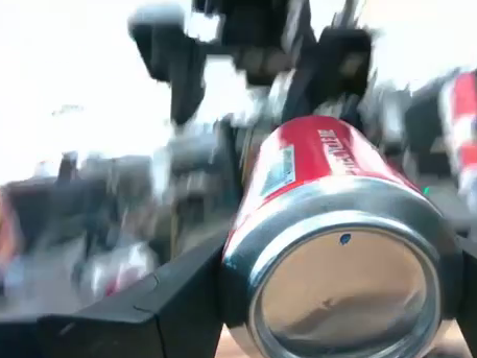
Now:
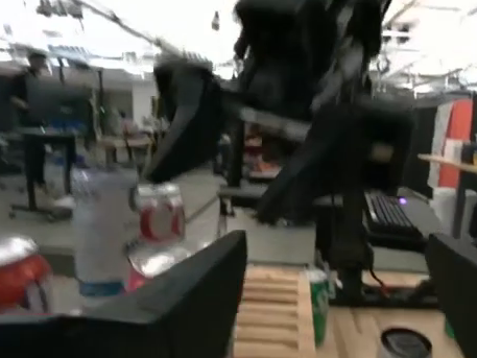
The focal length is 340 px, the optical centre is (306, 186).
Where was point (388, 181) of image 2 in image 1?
moved
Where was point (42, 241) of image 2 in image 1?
hidden
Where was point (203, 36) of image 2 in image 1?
hidden
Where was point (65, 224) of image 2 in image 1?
hidden
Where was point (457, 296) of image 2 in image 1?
on the gripper
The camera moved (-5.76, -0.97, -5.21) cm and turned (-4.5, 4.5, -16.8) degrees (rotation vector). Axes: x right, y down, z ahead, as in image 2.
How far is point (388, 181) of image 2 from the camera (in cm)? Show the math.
Match in image 1: it moved, so can't triangulate
Estimated depth ≈ 22.0 cm
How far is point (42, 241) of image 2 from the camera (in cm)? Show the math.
Match in image 1: hidden, so can't triangulate
Estimated depth ≈ 294.8 cm
